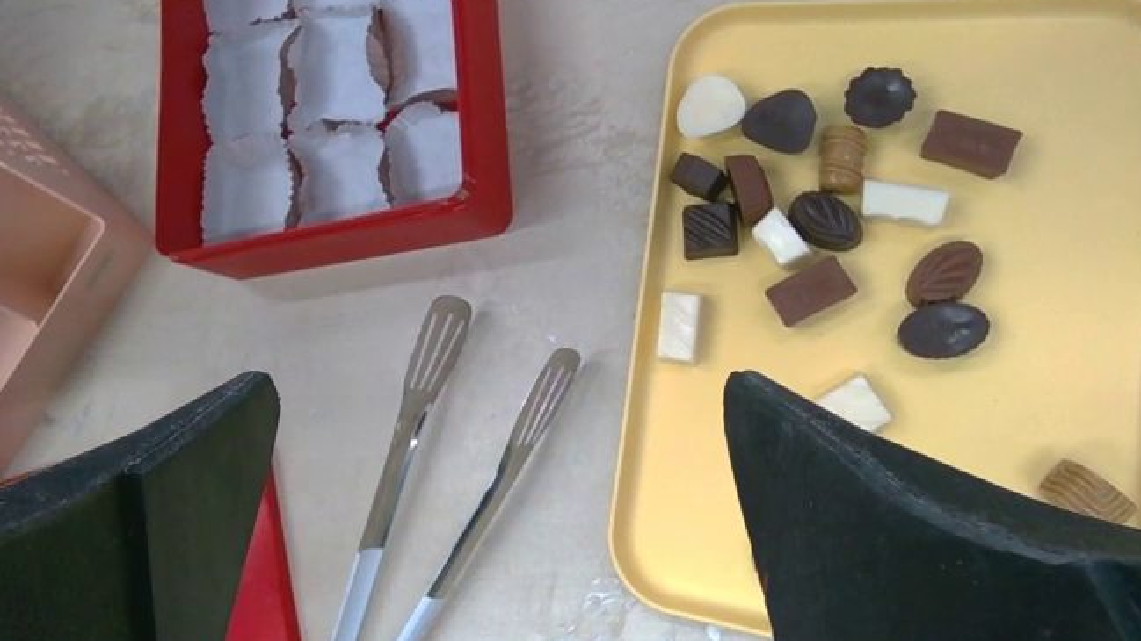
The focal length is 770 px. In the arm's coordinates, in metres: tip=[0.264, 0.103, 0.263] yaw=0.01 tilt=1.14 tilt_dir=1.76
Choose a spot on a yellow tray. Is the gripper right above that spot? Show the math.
Yellow tray: pixel (1101, 227)
Where the gripper would land: (685, 441)
Offset right in the image ≈ 0.185 m
Offset up in the image ≈ 0.088 m
Image right, in the arm's axes = (cos(yaw), sin(yaw)) = (cos(0.01), sin(0.01)) = (1.000, 0.010)
Image up, in the arm's axes = (-sin(yaw), cos(yaw)) = (-0.010, 1.000)
Move = offset right × image right + offset up × image up = 0.185 × (1.000, 0.010) + 0.088 × (-0.010, 1.000) = (0.184, 0.090) m
Target = tip + move = (0.264, 0.103) + (0.184, 0.090) = (0.448, 0.193) m
Distance to move = √(0.184² + 0.090²) = 0.205 m
Lined up (within 0.02 m)? 0.205 ≥ 0.02, so no
